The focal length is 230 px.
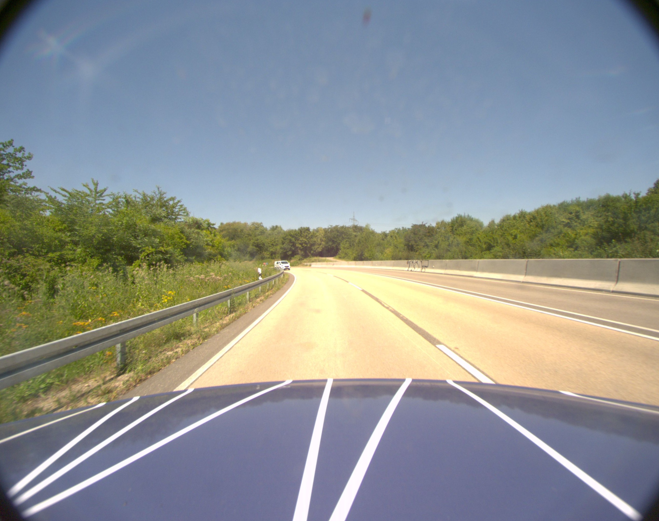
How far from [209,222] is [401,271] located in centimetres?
2845

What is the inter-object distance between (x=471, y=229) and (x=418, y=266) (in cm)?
3678

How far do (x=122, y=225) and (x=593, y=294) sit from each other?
22542 millimetres

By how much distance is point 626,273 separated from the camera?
7.70 meters

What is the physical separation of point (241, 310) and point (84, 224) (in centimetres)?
987

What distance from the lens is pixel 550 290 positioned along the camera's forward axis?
948 cm

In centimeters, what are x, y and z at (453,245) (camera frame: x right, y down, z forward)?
(2260, -268, 4188)

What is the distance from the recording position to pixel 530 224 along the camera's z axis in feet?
129

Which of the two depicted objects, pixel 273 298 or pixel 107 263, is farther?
pixel 107 263

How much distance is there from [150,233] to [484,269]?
2083 centimetres

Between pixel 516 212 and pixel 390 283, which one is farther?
pixel 516 212

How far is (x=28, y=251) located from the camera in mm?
10301

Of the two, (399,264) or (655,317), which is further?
(399,264)

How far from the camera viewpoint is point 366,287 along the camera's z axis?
44.0 feet

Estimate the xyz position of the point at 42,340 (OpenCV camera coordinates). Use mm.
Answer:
(-4827, 1345, 3924)

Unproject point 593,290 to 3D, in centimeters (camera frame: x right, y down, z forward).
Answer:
(971, 112, 844)

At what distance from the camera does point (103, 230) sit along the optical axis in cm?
1208

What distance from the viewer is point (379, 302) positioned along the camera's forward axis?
28.8ft

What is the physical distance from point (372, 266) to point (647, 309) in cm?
2975

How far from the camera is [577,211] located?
35.1 meters

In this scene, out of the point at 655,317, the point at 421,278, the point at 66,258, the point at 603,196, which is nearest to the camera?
the point at 655,317

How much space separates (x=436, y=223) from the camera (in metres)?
60.9

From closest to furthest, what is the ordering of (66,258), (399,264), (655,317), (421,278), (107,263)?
(655,317) → (66,258) → (107,263) → (421,278) → (399,264)
